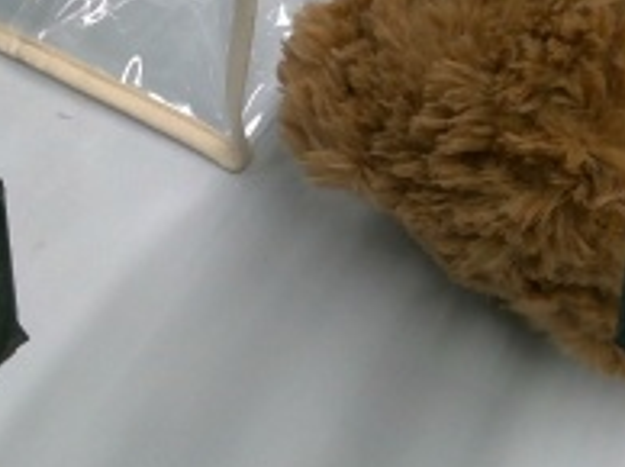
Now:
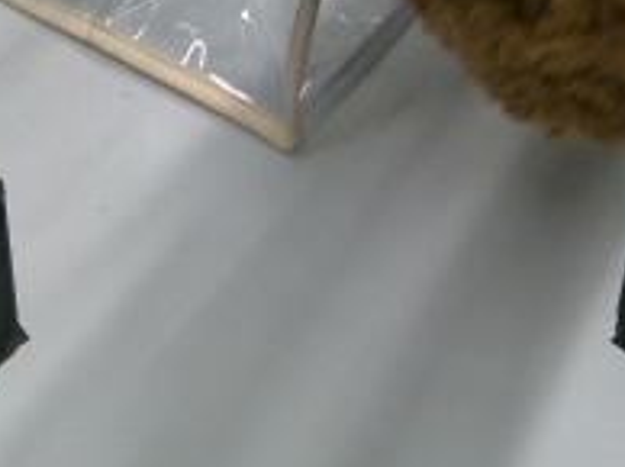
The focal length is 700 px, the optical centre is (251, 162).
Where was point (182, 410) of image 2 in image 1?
[126, 465]
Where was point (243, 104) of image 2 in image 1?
[186, 121]
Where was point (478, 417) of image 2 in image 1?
[440, 455]
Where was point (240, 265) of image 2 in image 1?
[185, 300]
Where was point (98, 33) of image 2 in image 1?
[29, 50]
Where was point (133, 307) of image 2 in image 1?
[73, 353]
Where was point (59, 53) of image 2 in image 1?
out of view
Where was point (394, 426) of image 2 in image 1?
out of view
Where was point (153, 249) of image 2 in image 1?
[92, 287]
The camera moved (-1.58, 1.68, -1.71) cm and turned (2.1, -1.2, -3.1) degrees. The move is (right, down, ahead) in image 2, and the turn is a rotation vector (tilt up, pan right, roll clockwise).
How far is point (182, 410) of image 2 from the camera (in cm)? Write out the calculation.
Match in image 1: (126, 465)
Lens distortion: small
With the camera's turn undone = (126, 465) rotated by (-2.1, 1.2, 3.1) degrees = (122, 488)
Parallax in y = 488 - 410 = 78 px
Pixels from centre = 488 - 162 = 326 px
Depth = (focal length * move down - pixels from centre * move ahead) / parallax = (700 * 1.68 - 326 * (-1.71)) / 78 = (1176 - (-557.46)) / 78 = 1733.46 / 78 = 22.2 cm
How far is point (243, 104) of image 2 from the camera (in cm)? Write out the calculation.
Match in image 1: (186, 121)
Lens distortion: small
With the camera's turn undone = (186, 121) rotated by (-2.1, 1.2, 3.1) degrees = (202, 144)
Parallax in x = 202 - 243 = -41 px
Pixels from centre = 202 - 251 = -49 px
Depth = (focal length * move right - pixels from centre * move ahead) / parallax = (700 * (-1.58) - (-49) * (-1.71)) / (-41) = (-1106 - 83.79) / (-41) = -1189.79 / (-41) = 29.0 cm
